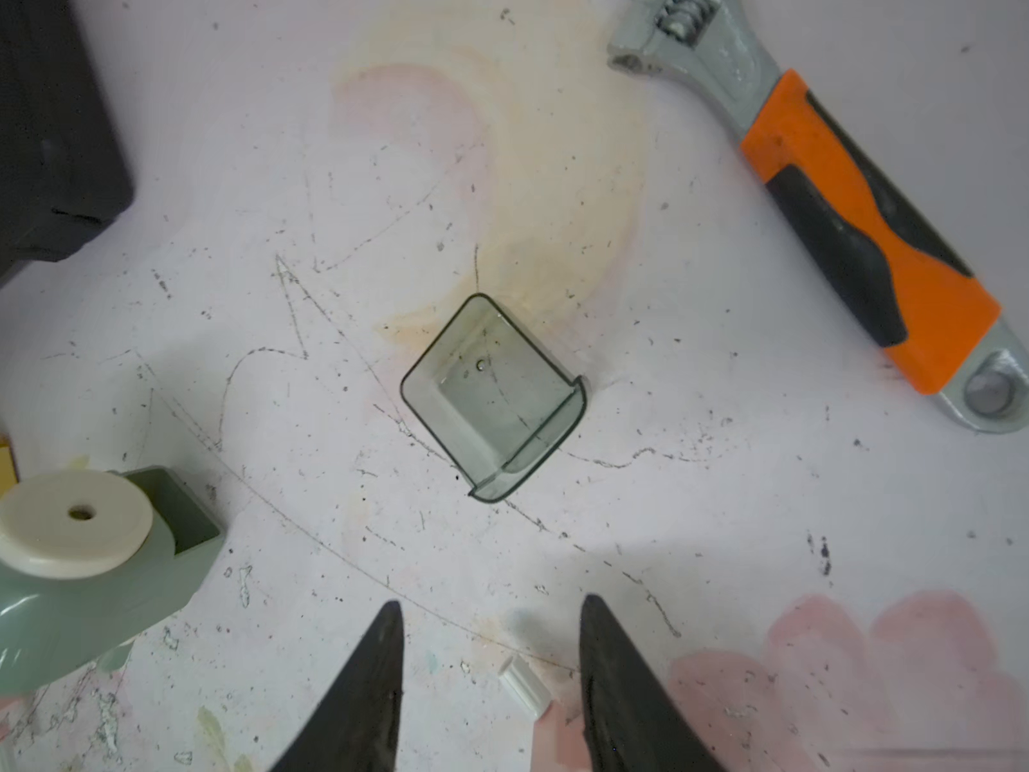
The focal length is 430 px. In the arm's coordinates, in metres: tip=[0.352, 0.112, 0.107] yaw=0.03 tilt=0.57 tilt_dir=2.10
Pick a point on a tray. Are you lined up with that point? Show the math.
Tray: at (494, 394)
Going straight down, the gripper lands at: (550, 516)
Error right in the image: about -0.024 m
Error up in the image: about 0.047 m
Image right, in the arm's axes = (cos(yaw), sin(yaw)) = (cos(0.03), sin(0.03)) = (1.000, 0.030)
Image up, in the arm's axes = (-sin(yaw), cos(yaw)) = (-0.030, 1.000)
Move = error right * image right + error up * image up = -0.024 * (1.000, 0.030) + 0.047 * (-0.030, 1.000) = (-0.025, 0.046) m
Target = tip + move = (0.352, 0.112) + (-0.025, 0.046) = (0.327, 0.158) m
Length of the move = sqrt((-0.025)^2 + 0.046^2) = 0.052 m
Lined up (within 0.02 m)? 0.052 >= 0.02, so no
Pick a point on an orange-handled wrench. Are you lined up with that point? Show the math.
Orange-handled wrench: at (844, 220)
Going straight down, the gripper lands at: (550, 516)
Error right in the image: about 0.094 m
Error up in the image: about 0.097 m
Image right, in the arm's axes = (cos(yaw), sin(yaw)) = (cos(0.03), sin(0.03)) = (1.000, 0.030)
Image up, in the arm's axes = (-sin(yaw), cos(yaw)) = (-0.030, 1.000)
Move = error right * image right + error up * image up = 0.094 * (1.000, 0.030) + 0.097 * (-0.030, 1.000) = (0.091, 0.100) m
Target = tip + move = (0.352, 0.112) + (0.091, 0.100) = (0.443, 0.212) m
Length of the move = sqrt(0.091^2 + 0.100^2) = 0.135 m
Lined up (within 0.02 m)? 0.135 >= 0.02, so no
